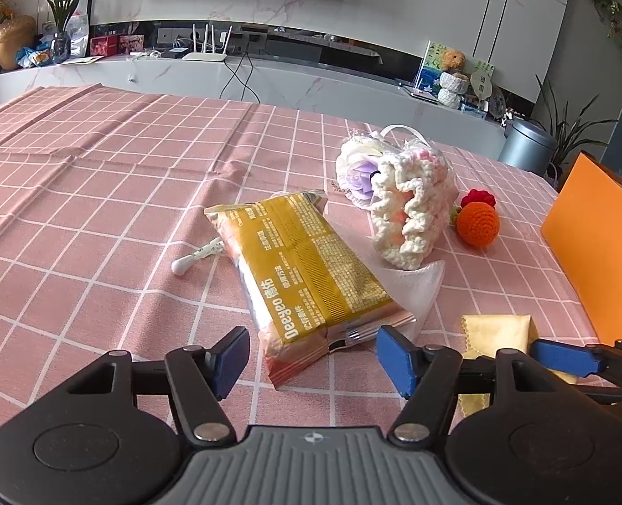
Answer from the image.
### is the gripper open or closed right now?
It's open, with a wide gap between the two jaws.

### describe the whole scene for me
A black gripper is facing a table covered with a pink cloth with a white grid pattern, with a shiny printed packet lying in front of it. Behind the packet are a cream ruffled crochet item and a small round orange knitted piece, and there's an orange box-like object at the right edge. In the background, a marble-look counter holds a white router, a plant in a vase and some small decorations.

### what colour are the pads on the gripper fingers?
The finger pads are blue.

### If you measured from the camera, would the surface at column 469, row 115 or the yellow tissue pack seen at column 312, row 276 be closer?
yellow tissue pack seen at column 312, row 276

